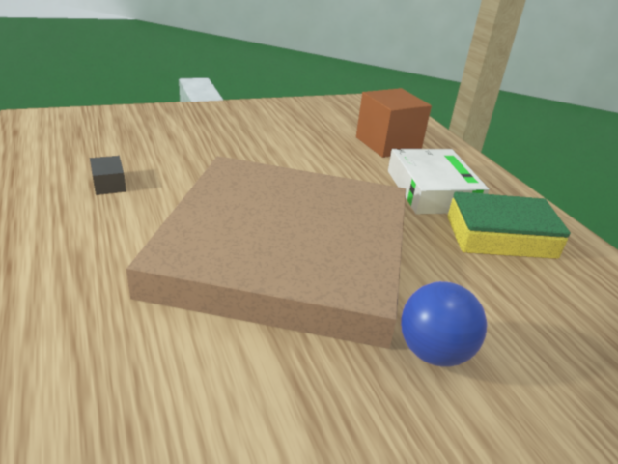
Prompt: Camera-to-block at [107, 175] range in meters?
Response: 0.487

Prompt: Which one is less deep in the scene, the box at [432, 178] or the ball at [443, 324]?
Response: ball

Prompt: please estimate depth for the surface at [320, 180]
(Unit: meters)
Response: 0.494

